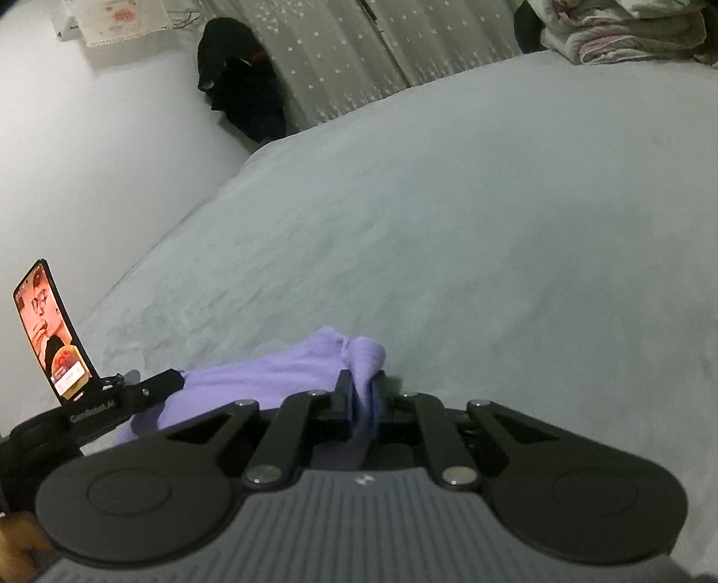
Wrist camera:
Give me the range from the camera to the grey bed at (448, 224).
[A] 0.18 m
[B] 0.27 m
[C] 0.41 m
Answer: [B]
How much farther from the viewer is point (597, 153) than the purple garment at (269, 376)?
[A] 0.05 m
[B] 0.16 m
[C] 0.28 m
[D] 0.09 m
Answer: [A]
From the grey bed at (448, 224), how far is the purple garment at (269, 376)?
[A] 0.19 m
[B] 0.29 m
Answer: [A]
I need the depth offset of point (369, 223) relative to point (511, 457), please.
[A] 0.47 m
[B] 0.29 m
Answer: [B]
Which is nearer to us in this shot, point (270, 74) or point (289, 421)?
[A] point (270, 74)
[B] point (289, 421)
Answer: [B]
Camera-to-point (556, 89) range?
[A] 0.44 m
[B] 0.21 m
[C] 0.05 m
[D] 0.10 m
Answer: [A]
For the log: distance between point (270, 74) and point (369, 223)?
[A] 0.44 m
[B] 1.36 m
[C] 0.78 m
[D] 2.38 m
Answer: [D]
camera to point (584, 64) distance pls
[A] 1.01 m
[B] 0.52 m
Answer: [B]
